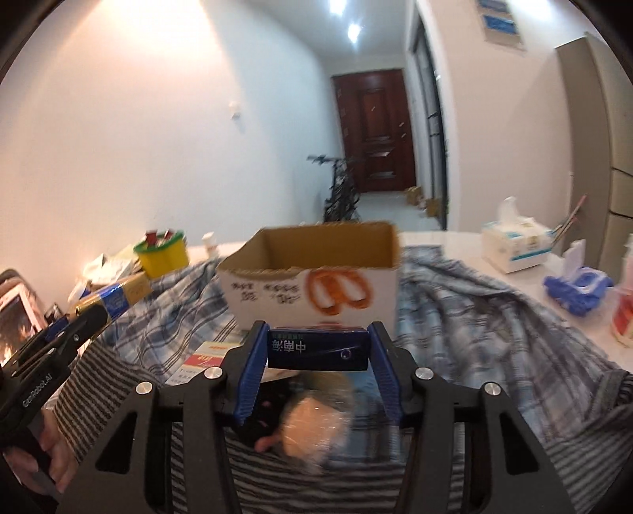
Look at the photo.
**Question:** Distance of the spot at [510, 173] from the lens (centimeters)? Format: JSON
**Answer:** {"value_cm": 105.4}

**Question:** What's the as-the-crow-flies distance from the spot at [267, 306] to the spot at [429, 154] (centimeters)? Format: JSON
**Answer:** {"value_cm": 308.2}

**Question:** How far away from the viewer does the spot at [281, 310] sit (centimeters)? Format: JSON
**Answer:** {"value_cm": 27.3}

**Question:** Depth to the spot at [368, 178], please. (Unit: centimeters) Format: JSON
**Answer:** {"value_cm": 387.1}

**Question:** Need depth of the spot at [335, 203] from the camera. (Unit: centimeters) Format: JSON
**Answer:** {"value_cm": 214.3}

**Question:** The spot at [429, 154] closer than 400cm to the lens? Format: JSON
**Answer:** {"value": true}

